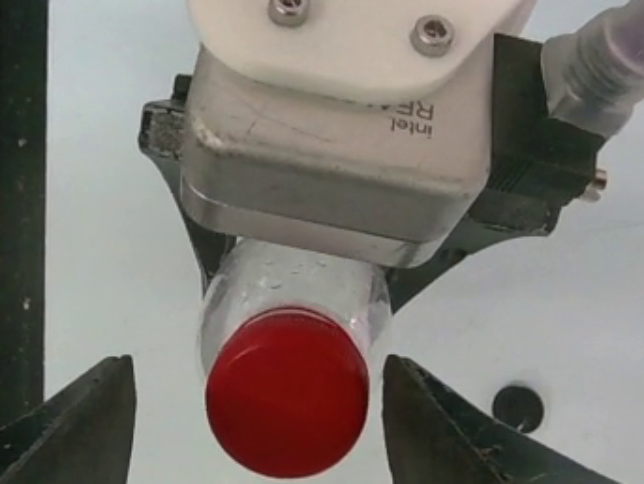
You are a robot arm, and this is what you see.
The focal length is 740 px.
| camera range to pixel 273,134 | 3.7 inches |
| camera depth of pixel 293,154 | 3.8 inches |
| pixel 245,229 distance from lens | 4.3 inches |
